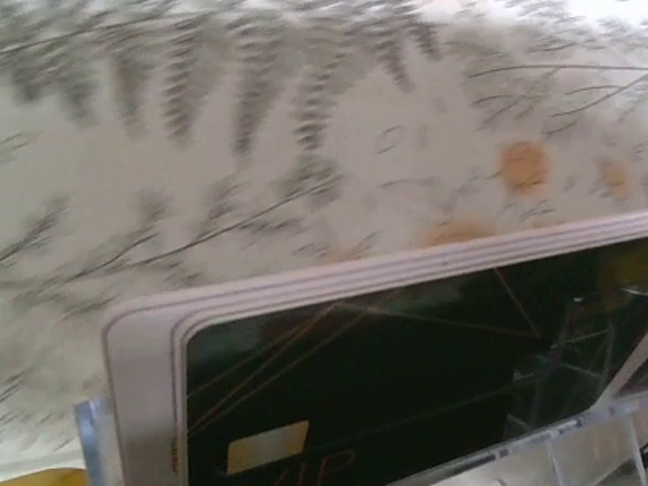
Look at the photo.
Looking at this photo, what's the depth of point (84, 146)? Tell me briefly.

Maybe 17.7 centimetres.

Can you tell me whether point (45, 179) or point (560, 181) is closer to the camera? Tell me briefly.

That's point (45, 179).

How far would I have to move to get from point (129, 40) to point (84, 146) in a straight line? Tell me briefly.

It's about 3.6 centimetres.

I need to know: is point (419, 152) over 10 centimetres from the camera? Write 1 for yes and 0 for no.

1

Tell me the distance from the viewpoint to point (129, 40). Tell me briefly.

Around 19.0 centimetres.

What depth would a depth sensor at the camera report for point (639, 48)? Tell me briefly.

Its depth is about 26.7 centimetres.

